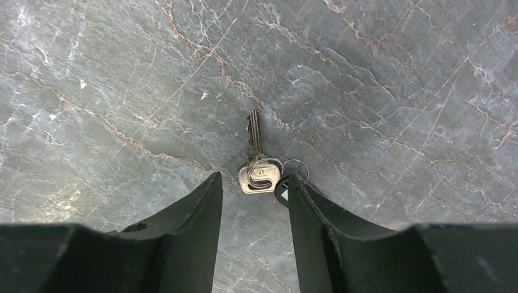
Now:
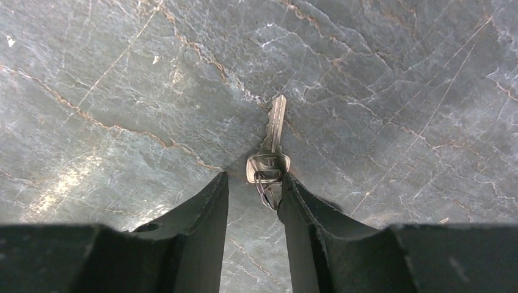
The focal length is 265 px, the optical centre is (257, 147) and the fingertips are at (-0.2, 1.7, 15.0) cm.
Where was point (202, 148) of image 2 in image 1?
[237, 170]
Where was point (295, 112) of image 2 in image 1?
[318, 136]
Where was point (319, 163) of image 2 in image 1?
[337, 180]
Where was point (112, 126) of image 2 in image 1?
[159, 153]
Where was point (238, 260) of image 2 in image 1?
[262, 277]
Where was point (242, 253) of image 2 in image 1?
[266, 269]
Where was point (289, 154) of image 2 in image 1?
[312, 172]
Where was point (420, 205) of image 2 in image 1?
[423, 214]
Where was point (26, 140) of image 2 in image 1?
[79, 170]
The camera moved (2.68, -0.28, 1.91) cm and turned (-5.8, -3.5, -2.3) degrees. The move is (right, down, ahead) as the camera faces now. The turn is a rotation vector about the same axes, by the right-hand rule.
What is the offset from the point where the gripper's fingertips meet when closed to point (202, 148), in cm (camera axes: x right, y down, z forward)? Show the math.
Match in image 1: (237, 170)
Lens distortion: small
Without the rotation = (237, 170) rotated by (5.8, 3.5, 2.3) degrees = (253, 143)
Parallax in x = 253 − 202 = 51 px
Pixels from centre = 253 − 257 = -4 px
Depth = (focal length × move right − pixels from centre × move ahead) / parallax = (265 × 2.68 − (-4) × 1.91) / 51 = (710.2 − (-7.64)) / 51 = 717.84 / 51 = 14.1 cm
Right of the camera = (x − centre x) × depth / focal length = (202 − 257) × 14.1 / 265 = -2.9 cm
Down from the camera = (y − centre y) × depth / focal length = (148 − 147) × 14.1 / 265 = 0.1 cm
Offset = (right, down, depth) − fingertips = (-2.9, 0.1, 14.1) − (-0.2, 1.7, 15.0) = (-2.7, -1.6, -0.9) cm
Between the fingers? maybe
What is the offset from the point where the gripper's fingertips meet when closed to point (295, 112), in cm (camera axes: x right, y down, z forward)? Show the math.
Match in image 1: (318, 136)
Lens distortion: small
Without the rotation = (318, 136) rotated by (5.8, 3.5, 2.3) degrees = (337, 111)
Parallax in x = 337 − 295 = 42 px
Pixels from centre = 337 − 257 = 80 px
Depth = (focal length × move right − pixels from centre × move ahead) / parallax = (265 × 2.68 − 80 × 1.91) / 42 = (710.2 − 152.8) / 42 = 557.4 / 42 = 13.3 cm
Right of the camera = (x − centre x) × depth / focal length = (295 − 257) × 13.3 / 265 = 1.9 cm
Down from the camera = (y − centre y) × depth / focal length = (112 − 147) × 13.3 / 265 = -1.8 cm
Offset = (right, down, depth) − fingertips = (1.9, -1.8, 13.3) − (-0.2, 1.7, 15.0) = (2.1, -3.5, -1.7) cm
Between the fingers? no
